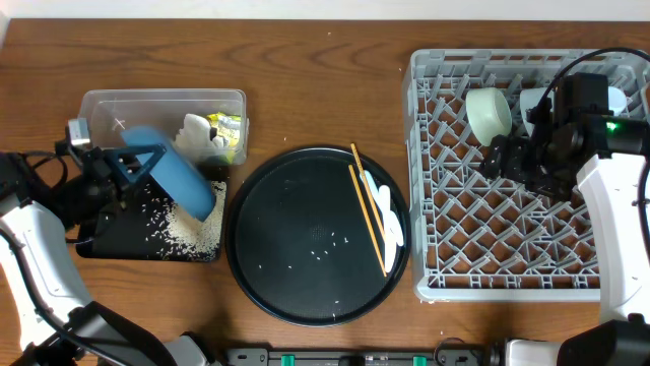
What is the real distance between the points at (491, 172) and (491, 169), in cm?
0.5
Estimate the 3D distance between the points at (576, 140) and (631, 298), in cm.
18.0
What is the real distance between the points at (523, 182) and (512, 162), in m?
0.033
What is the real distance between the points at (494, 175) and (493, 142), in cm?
4.9
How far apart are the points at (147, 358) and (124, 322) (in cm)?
4.2
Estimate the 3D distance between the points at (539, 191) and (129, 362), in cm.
57.8
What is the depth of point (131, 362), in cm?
41.8
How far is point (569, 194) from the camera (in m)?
0.701
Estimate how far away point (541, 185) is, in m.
0.673
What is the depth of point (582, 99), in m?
0.568
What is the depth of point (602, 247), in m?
0.470
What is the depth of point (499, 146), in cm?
70.0
